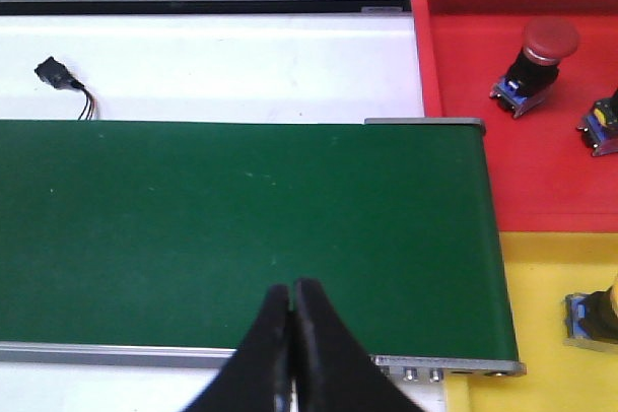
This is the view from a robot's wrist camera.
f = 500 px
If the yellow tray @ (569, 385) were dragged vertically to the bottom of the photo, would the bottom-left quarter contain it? no
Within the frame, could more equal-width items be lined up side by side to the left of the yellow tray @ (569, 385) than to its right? yes
